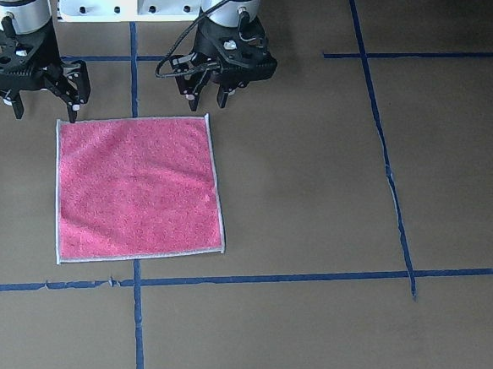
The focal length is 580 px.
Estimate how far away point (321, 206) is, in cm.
89.6
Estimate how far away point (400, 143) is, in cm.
95.5
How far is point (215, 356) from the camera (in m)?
0.794
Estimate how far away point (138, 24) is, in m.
1.026
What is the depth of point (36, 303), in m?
0.814
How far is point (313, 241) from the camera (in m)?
0.874
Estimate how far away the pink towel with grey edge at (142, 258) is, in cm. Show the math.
Opposite edges: (61, 265), (222, 252)
Real size ≈ 23.5 cm
Apparent size = √((222 − 61)² + (265 − 252)²) = 162 px
Depth = focal length × real size / apparent size = 580 × 23.5 / 162 = 84.1 cm
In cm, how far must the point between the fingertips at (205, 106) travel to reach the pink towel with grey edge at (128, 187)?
18.0
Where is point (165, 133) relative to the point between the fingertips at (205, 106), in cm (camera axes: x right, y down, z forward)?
-6.4, 4.2, 0.5
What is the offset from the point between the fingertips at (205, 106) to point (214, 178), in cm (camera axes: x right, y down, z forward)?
1.2, 11.5, -1.7
